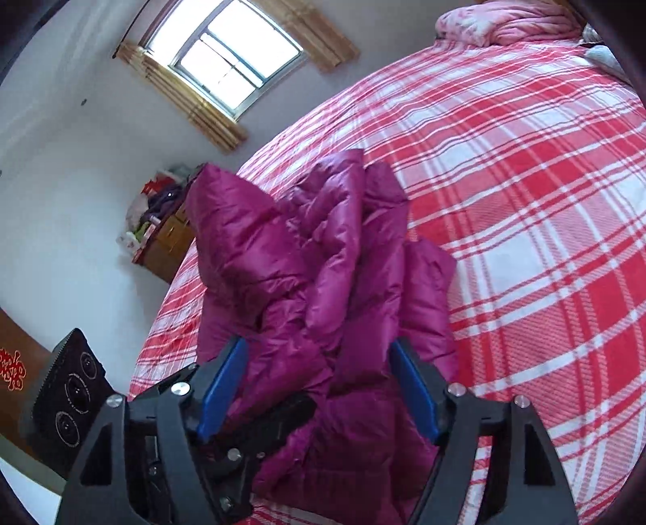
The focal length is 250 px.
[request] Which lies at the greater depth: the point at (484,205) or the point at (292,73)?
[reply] point at (292,73)
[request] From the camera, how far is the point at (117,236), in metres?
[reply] 1.8
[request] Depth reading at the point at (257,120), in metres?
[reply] 1.9
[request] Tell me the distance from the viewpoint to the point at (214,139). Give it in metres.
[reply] 2.0
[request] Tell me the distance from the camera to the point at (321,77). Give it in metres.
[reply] 1.5
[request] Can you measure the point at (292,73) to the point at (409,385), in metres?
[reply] 2.3
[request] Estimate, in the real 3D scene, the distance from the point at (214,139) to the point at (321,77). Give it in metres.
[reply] 1.2
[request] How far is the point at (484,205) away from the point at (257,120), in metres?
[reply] 2.3
